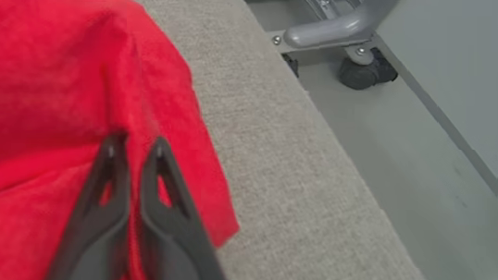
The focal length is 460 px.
Query: the depth at the spot at (365, 147), in m? Tell me briefly.
Result: Somewhere near 0.709 m.
Query: Which is closer to where the photo was taken from, the spot at (247, 84) or the spot at (345, 114)? Answer in a sentence.
Result: The spot at (247, 84) is nearer.
Query: Calculate the distance from the spot at (345, 114) to the spot at (196, 164). Use m. Answer in a sentence.
Result: They're about 0.587 m apart.
Query: More than 1 m between the camera and the spot at (479, 13)? Return a boolean.
Result: False
